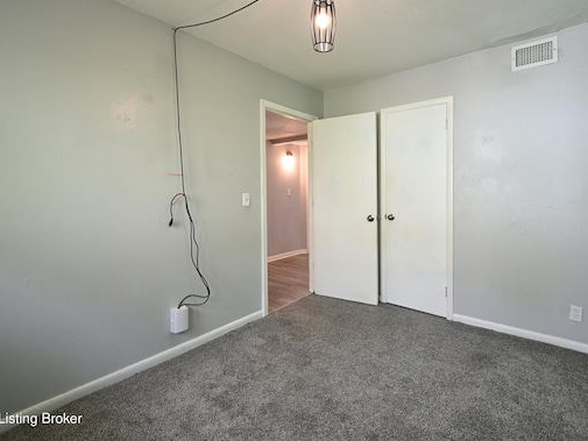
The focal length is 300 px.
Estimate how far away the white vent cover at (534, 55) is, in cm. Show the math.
Endpoints: (511, 60), (558, 47)
True size ≈ 38.9 cm
Apparent size = √((558 − 511)² + (60 − 47)²) = 49 px
Distance from the camera = focal length × true size ÷ apparent size = 300 × 38.9 ÷ 49 = 238.2 cm
